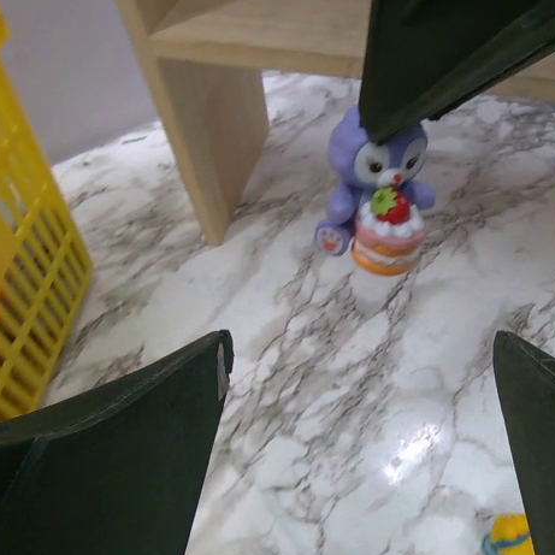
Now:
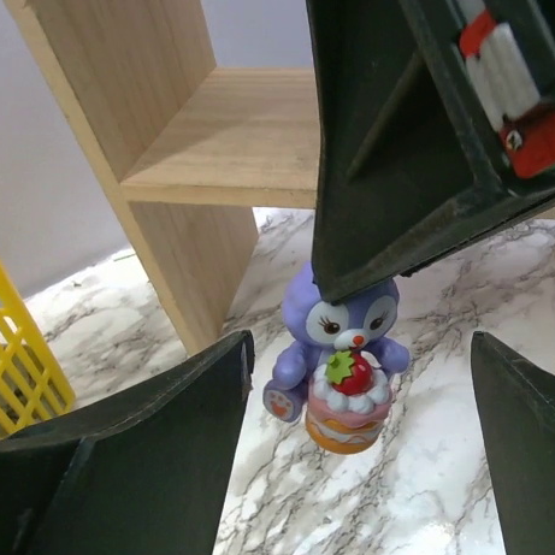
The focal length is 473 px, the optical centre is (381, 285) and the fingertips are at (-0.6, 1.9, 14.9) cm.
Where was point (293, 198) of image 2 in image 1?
[326, 64]
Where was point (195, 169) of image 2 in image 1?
[226, 29]
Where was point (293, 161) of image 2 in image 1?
[326, 29]
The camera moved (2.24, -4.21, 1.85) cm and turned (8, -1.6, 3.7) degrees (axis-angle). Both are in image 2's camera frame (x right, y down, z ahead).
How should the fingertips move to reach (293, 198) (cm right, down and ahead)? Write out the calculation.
Match in image 1: (326, 64)
Lens distortion: small
Corrected for the turn = (326, 64) rotated by (-8, 1.6, -3.7) degrees = (331, 144)
Disparity in y = 144 - 198 = -54 px
Pixels from centre = 144 - 285 = -141 px
Depth = (focal length × move down - pixels from centre × move ahead) / disparity = (473 × (-4.21) - (-141) × 1.85) / (-54) = (-1991.33 - (-260.85)) / (-54) = -1730.48 / (-54) = 32.0 cm
Right of the camera = (x - centre x) × depth / focal length = (293 - 381) × 32.0 / 473 = -6.0 cm
Down from the camera = (y - centre y) × depth / focal length = (198 - 285) × 32.0 / 473 = -5.9 cm
From the fingertips = (right, down, depth) - fingertips = (-6.0, -5.9, 32.0) - (-0.6, 1.9, 14.9) = (-5.4, -7.8, 17.1) cm
Between the fingers? no
